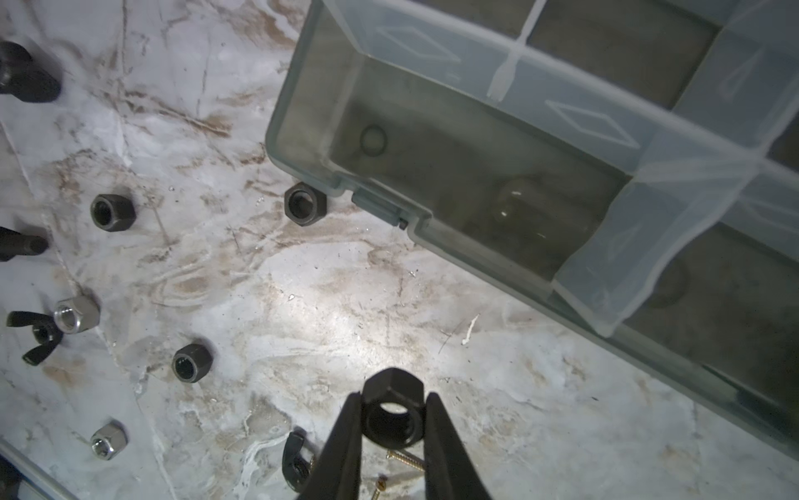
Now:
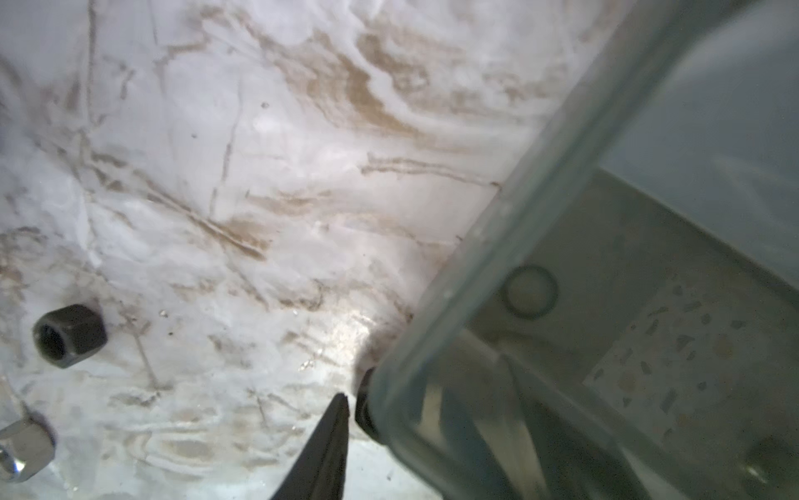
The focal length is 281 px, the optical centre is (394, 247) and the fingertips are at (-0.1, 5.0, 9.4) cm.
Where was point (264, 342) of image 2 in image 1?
[234, 191]
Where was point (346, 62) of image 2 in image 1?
[262, 13]
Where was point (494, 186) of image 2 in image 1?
[345, 67]
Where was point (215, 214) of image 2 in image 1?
[199, 114]
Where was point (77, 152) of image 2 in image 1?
[116, 93]
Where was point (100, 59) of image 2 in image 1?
[129, 34]
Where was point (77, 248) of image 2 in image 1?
[115, 156]
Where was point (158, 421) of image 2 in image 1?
[170, 269]
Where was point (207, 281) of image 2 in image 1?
[197, 159]
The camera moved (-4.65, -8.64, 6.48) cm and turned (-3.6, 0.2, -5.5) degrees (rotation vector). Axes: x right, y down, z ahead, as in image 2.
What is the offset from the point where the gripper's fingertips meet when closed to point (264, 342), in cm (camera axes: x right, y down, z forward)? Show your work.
Match in image 1: (234, 191)
Lens distortion: small
With the camera's turn undone = (234, 191) rotated by (3.6, -0.2, 5.5) degrees = (237, 157)
Disparity in y = 157 - 342 = -185 px
Pixels from centre = 157 - 247 = -90 px
Depth = (focal length * move down - pixels from centre * move ahead) / disparity = (281 * (-8.64) - (-90) * 6.48) / (-185) = (-2427.84 - (-583.2)) / (-185) = -1844.64 / (-185) = 10.0 cm
Right of the camera: about -4.6 cm
Down from the camera: about 3.2 cm
Offset = (right, down, depth) - fingertips = (-4.6, 3.2, 10.0) - (-0.1, 5.0, 9.4) = (-4.5, -1.8, 0.6) cm
Would the fingertips close on that exact spot? maybe
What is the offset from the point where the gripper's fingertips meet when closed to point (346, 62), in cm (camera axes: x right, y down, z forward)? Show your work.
Match in image 1: (262, 13)
Lens distortion: small, but non-square pixels can throw off triangulation
Depth by eye: about 8.3 cm
Right of the camera: about -1.4 cm
Down from the camera: about -5.1 cm
Offset = (right, down, depth) - fingertips = (-1.4, -5.1, 8.3) - (-0.1, 5.0, 9.4) = (-1.3, -10.1, -1.1) cm
Would the fingertips close on that exact spot? no
